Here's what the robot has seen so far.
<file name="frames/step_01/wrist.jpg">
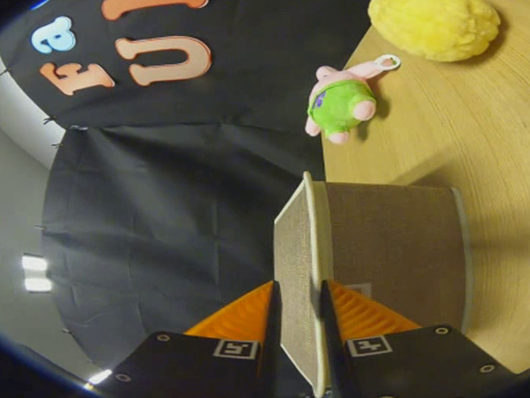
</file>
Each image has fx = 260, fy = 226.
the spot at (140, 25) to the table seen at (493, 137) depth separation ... 0.281 m
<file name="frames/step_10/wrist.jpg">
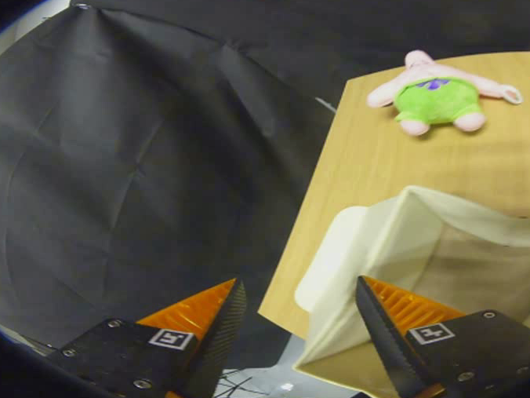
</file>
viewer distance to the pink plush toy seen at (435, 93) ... 0.258 m
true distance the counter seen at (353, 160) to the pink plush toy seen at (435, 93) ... 0.219 m
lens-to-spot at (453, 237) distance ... 0.241 m
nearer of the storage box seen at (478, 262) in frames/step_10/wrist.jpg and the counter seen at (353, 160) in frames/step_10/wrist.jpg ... The storage box
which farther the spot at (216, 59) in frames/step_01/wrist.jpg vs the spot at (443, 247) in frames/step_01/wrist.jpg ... The spot at (216, 59) in frames/step_01/wrist.jpg
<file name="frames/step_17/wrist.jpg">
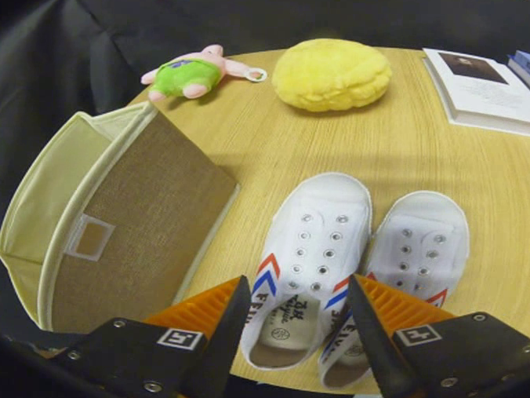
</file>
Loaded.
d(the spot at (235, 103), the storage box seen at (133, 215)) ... 0.312 m
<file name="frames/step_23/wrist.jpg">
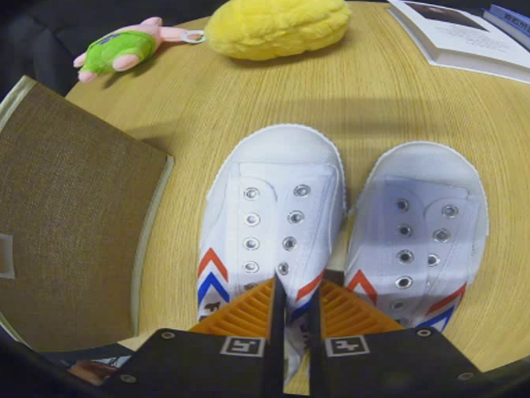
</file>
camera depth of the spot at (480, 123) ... 0.153 m
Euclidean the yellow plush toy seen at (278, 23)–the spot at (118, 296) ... 0.296 m
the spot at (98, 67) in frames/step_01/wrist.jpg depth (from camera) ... 0.552 m
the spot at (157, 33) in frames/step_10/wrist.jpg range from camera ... 0.574 m
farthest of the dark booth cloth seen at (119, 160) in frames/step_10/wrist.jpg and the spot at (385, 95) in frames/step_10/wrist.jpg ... The dark booth cloth seen at (119, 160) in frames/step_10/wrist.jpg
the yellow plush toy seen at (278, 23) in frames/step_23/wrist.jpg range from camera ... 0.171 m
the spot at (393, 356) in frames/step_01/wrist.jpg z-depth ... 0.060 m
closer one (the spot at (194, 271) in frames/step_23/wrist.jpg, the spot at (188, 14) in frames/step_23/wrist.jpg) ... The spot at (194, 271) in frames/step_23/wrist.jpg
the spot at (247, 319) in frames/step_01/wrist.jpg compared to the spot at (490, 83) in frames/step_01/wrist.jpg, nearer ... The spot at (247, 319) in frames/step_01/wrist.jpg
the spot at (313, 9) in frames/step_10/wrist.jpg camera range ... 0.442 m
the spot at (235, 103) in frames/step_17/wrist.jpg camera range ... 0.409 m
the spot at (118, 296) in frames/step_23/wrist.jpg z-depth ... 0.176 m
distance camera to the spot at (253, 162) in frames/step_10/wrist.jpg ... 0.902 m
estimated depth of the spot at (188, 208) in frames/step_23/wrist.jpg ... 0.219 m
